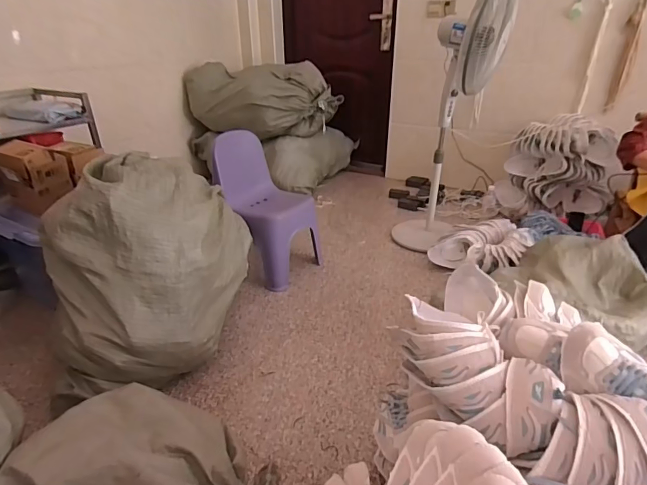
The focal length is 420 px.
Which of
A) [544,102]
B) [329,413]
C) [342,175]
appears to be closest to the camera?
[329,413]

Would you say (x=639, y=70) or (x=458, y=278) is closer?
(x=458, y=278)

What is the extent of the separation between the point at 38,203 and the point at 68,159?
6.93 inches

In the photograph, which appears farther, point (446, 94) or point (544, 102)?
point (544, 102)

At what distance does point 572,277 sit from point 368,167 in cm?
167.0

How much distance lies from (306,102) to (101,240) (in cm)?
155.1

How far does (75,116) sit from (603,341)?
1757 millimetres

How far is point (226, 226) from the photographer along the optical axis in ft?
4.56

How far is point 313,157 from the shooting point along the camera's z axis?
248.6cm

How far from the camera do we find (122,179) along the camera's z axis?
1084 millimetres

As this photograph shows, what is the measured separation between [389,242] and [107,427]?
147.7 centimetres

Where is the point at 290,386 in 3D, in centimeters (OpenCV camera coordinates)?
(-10.1, 43.1, 123.7)

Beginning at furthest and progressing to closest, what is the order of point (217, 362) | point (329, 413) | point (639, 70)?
point (639, 70) > point (217, 362) > point (329, 413)

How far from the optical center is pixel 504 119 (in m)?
2.41

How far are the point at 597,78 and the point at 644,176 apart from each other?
0.76 meters

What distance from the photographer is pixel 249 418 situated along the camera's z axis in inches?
44.47

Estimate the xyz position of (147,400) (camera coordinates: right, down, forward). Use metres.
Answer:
(-0.356, 0.320, 0.829)

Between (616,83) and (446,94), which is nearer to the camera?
(446,94)

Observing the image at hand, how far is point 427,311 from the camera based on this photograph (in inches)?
35.26

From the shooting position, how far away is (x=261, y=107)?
2.27 m

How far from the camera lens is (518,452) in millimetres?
615

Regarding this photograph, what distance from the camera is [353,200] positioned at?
8.009 feet

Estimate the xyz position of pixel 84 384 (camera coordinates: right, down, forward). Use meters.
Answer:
(-0.635, 0.377, 1.091)
